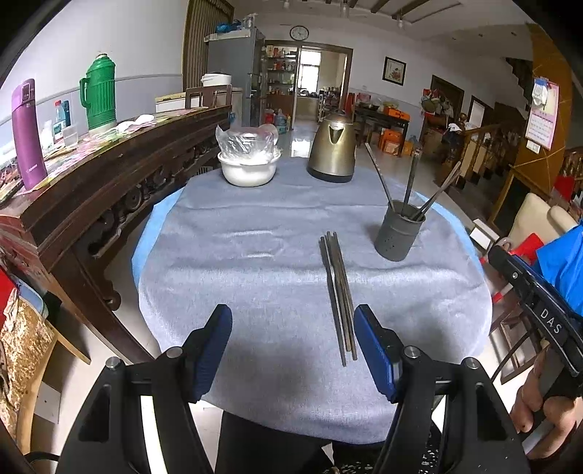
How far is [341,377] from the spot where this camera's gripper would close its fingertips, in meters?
0.178

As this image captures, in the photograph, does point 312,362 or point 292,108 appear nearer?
point 312,362

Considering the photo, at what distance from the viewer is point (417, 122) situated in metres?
3.687

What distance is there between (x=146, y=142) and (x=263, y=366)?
1.724ft

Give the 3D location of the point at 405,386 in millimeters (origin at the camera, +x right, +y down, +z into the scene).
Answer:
(39, 47, 59)

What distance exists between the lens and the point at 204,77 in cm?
168.6

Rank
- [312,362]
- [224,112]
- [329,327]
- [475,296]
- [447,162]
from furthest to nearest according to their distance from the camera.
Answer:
[447,162] → [224,112] → [475,296] → [329,327] → [312,362]

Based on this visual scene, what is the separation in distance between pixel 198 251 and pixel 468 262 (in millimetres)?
612

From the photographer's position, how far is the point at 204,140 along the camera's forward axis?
0.715m

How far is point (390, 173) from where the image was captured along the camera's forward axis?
106.49 inches

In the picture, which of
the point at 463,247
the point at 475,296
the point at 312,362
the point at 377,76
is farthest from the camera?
the point at 377,76

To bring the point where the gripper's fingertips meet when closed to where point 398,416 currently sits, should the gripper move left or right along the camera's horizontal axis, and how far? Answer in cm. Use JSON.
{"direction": "right", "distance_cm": 3.1}

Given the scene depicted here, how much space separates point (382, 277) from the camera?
374mm

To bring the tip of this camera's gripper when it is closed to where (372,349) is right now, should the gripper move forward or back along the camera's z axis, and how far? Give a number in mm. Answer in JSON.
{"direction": "back", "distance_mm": 46}

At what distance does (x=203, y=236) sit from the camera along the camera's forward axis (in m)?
0.425

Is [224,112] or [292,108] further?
[292,108]

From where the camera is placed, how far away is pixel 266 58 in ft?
9.867

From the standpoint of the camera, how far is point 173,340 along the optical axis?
0.259 metres

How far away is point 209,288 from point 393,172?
3086 mm

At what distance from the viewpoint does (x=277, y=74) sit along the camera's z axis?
3.437 m

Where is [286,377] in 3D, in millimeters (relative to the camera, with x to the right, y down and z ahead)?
(-6, 153, 239)

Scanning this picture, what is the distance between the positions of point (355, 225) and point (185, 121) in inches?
22.79

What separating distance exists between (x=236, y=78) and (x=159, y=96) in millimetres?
1151

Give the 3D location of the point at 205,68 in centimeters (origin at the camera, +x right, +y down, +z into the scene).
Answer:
(-110.6, -236.3, 203.2)

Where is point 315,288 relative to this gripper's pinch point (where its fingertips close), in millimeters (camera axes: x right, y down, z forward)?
(38, 26, 220)

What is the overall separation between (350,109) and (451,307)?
14.755ft

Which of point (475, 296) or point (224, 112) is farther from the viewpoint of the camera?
point (224, 112)
